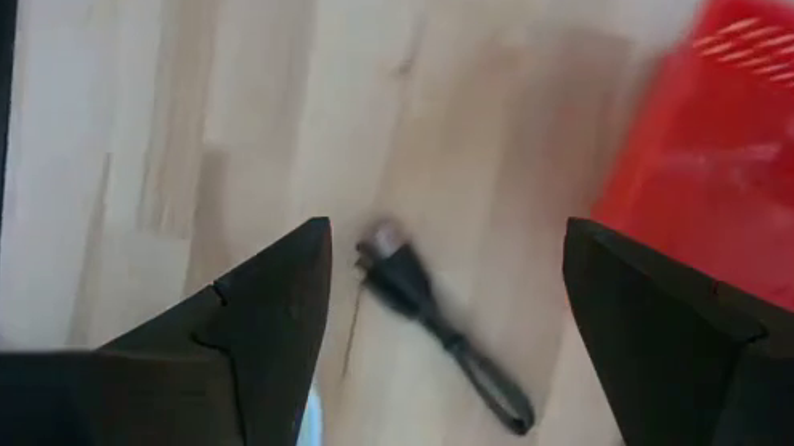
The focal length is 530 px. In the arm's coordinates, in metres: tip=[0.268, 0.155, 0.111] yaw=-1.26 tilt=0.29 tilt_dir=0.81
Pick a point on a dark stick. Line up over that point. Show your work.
Dark stick: pixel (438, 324)
Spot straight below the gripper: (471, 166)
Offset right in the picture ≈ -0.013 m
Offset up in the picture ≈ -0.070 m
Picture right, in the arm's axes = (cos(yaw), sin(yaw)) = (cos(-1.26), sin(-1.26)) = (0.306, -0.952)
Picture up, in the arm's axes = (-sin(yaw), cos(yaw)) = (0.952, 0.306)
Move = offset right × picture right + offset up × picture up = -0.013 × (0.306, -0.952) + (-0.070) × (0.952, 0.306) = (-0.071, -0.009) m
Target = tip + move = (0.268, 0.155) + (-0.071, -0.009) = (0.197, 0.146) m
Distance to move = √((-0.071)² + (-0.009)²) = 0.072 m
Already lined up (within 0.02 m)? 0.072 ≥ 0.02, so no
